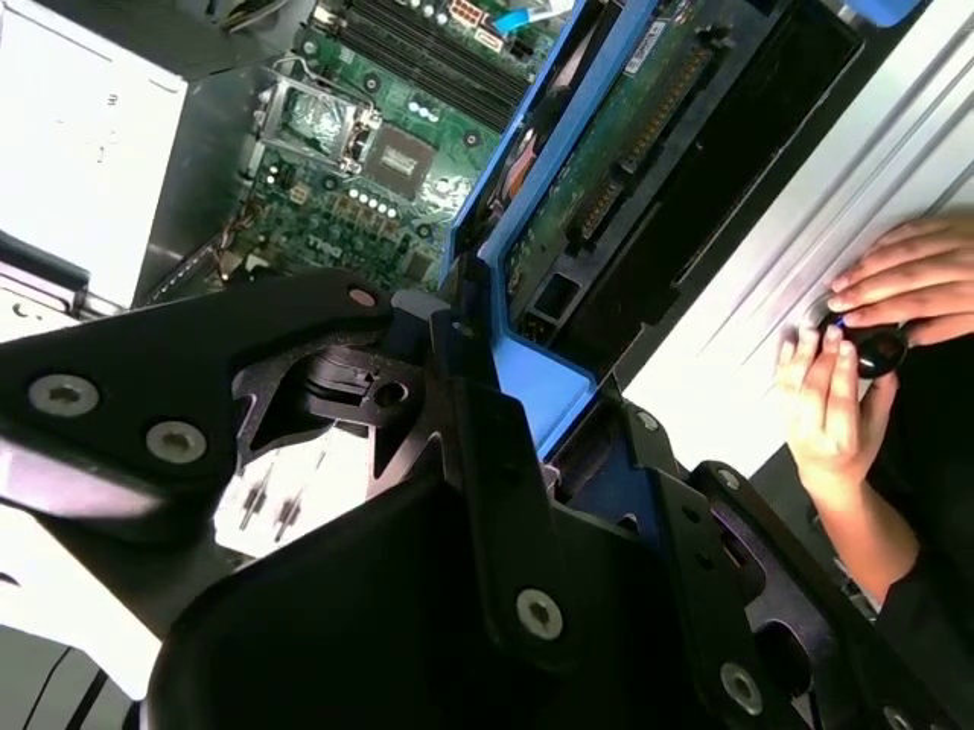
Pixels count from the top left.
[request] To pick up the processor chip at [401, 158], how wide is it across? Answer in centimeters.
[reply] 3.9 centimeters
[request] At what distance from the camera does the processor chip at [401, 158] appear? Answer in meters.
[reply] 0.416 meters
